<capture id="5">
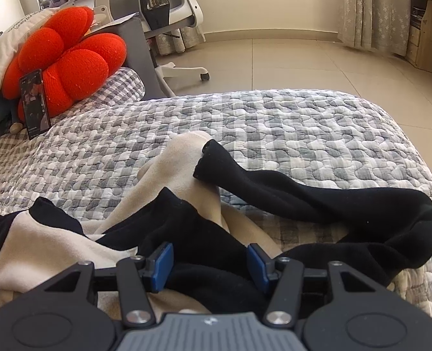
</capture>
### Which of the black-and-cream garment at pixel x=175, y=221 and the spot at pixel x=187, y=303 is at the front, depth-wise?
The closer one is the spot at pixel x=187, y=303.

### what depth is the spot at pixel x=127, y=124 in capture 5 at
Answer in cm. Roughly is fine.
About 38 cm from the camera.

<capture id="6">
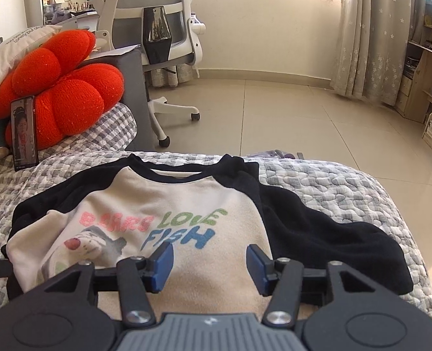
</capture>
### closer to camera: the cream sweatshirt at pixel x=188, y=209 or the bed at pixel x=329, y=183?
The closer one is the cream sweatshirt.

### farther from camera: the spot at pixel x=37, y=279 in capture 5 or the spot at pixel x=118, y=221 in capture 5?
The spot at pixel x=118, y=221 in capture 5 sits farther back.

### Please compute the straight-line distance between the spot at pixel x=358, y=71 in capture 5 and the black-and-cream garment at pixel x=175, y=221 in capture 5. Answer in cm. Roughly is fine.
My estimate is 172 cm.

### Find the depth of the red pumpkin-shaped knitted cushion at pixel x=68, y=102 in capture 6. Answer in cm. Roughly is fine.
I'd say 44 cm.

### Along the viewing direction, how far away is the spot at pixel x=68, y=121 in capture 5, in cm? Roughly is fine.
42 cm or so.

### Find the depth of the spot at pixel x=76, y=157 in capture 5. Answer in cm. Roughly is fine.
It's roughly 34 cm from the lens.

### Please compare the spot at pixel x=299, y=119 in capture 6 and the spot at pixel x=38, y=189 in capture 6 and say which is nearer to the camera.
That would be the spot at pixel x=38, y=189 in capture 6.

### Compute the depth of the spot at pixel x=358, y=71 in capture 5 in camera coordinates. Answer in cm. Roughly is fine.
Depth: 131 cm.

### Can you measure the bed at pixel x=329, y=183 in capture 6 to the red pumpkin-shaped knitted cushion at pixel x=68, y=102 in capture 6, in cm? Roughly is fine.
I'd say 53 cm.

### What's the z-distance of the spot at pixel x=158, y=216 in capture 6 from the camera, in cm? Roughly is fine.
27 cm or so.

